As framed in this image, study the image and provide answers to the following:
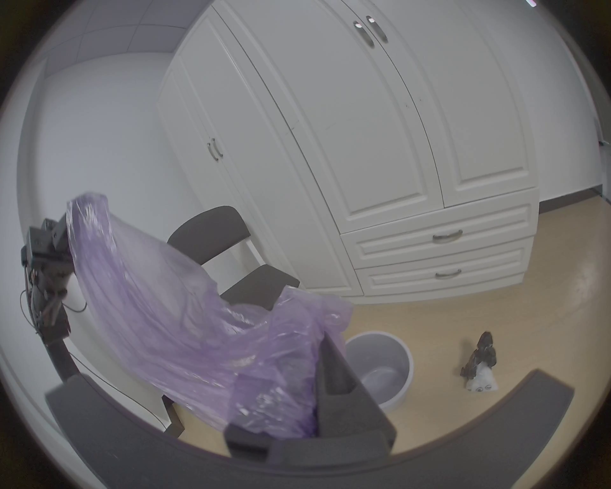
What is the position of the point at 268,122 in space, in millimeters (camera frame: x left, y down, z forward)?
(141, -464, 526)

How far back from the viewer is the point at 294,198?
66.7 centimetres

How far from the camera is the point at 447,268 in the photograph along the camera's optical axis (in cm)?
53.0

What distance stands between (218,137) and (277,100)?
36.0 centimetres

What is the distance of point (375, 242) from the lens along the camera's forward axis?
0.617m

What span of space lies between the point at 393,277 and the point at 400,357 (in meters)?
0.354

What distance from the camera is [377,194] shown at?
524 mm

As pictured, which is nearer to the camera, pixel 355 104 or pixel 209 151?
pixel 355 104

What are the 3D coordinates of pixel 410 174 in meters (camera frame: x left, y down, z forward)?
(-0.329, -0.222, 0.442)

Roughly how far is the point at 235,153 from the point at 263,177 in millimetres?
189

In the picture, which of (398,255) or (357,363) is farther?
(398,255)

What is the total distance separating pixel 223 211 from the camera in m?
0.722

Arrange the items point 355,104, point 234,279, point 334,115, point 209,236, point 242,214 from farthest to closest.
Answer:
point 234,279 → point 242,214 → point 209,236 → point 334,115 → point 355,104

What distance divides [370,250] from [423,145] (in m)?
0.420

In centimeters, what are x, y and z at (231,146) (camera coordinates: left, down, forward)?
(34.0, -44.9, 64.7)

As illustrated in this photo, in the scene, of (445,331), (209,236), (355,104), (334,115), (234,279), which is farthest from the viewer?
(234,279)

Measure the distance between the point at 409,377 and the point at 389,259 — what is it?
44.0cm

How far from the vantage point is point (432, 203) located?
45.2 centimetres

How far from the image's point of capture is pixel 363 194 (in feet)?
1.790

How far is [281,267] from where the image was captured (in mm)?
945

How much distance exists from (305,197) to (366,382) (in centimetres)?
75.9

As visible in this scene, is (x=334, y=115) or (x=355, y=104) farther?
(x=334, y=115)

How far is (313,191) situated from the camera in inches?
24.26
